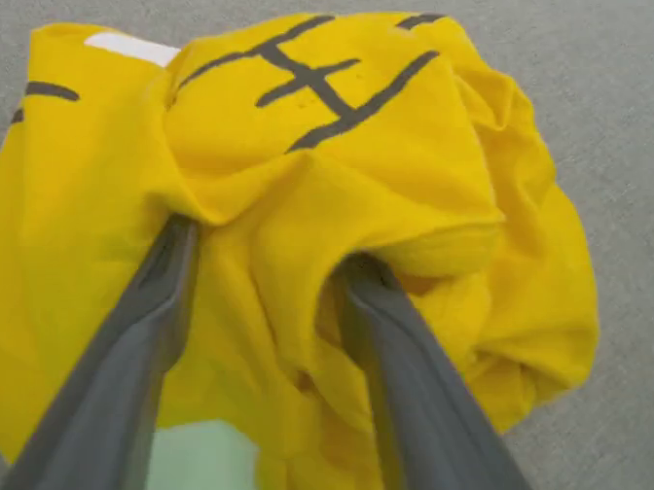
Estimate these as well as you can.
Which one is more distant from the lens: point (128, 18) or point (533, 437)?
A. point (533, 437)
B. point (128, 18)
B
Which one is more distant from the lens: point (607, 270) or point (622, 175)?
A. point (622, 175)
B. point (607, 270)
A
I want to know how far point (128, 18) is from point (533, 437).
A. 15 inches
B. 9 inches
B
Point (576, 36) — depth?
A. 12 inches
B. 8 inches
A
Is point (540, 26) out past 30 inches from the camera?
A. Yes
B. No
B
